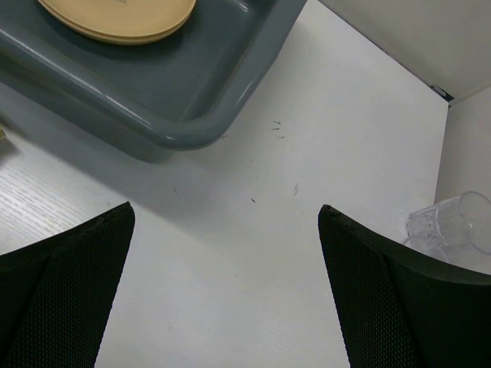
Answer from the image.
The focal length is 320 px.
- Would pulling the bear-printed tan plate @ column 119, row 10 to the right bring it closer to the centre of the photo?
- Yes.
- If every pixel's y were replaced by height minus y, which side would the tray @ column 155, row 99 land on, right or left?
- Left.
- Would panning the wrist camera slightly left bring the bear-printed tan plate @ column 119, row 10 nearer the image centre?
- Yes.
